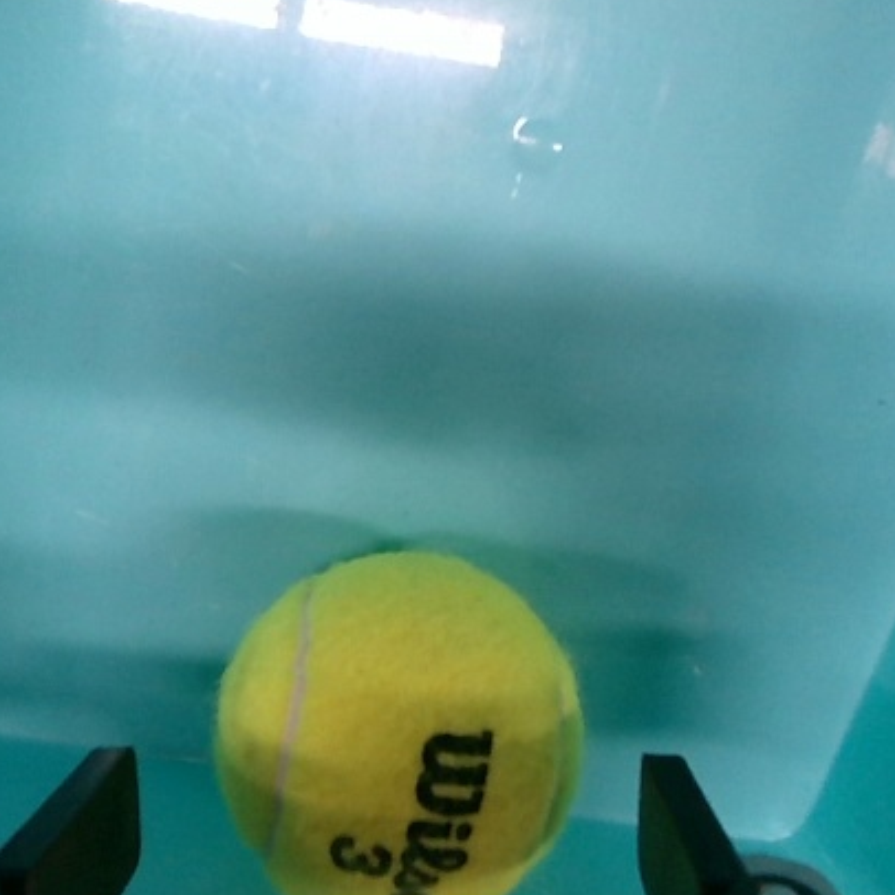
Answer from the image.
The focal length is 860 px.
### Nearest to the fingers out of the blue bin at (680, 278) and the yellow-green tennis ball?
Should be the yellow-green tennis ball.

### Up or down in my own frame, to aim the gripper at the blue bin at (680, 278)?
Shift up.

